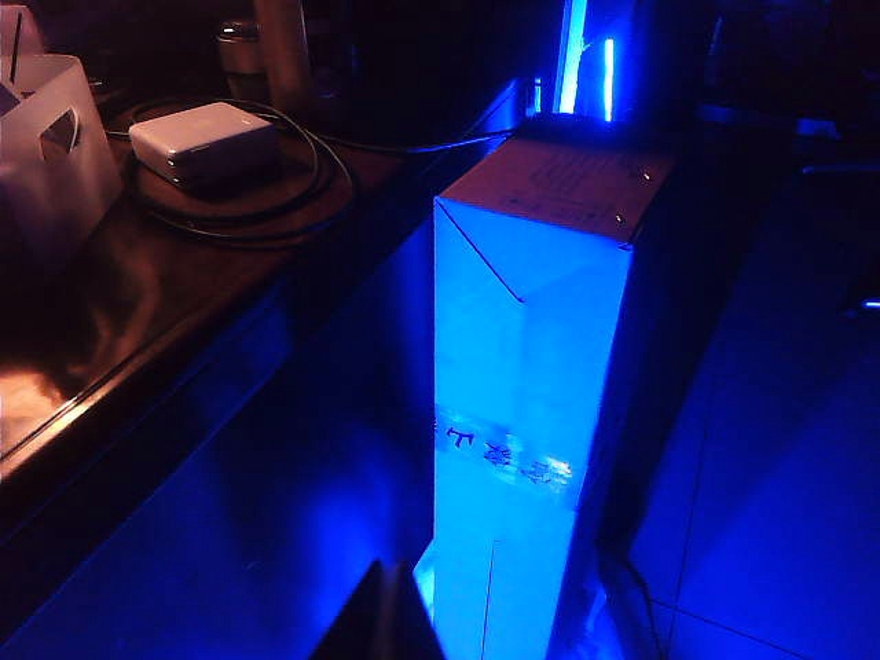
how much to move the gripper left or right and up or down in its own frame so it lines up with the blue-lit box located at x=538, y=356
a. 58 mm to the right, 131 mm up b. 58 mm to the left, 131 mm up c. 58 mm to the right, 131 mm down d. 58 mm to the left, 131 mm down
c.
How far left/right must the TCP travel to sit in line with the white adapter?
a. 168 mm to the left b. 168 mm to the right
a.
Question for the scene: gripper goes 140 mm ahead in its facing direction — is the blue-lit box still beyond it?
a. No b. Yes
b.
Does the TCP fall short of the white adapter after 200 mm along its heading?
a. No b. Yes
b.
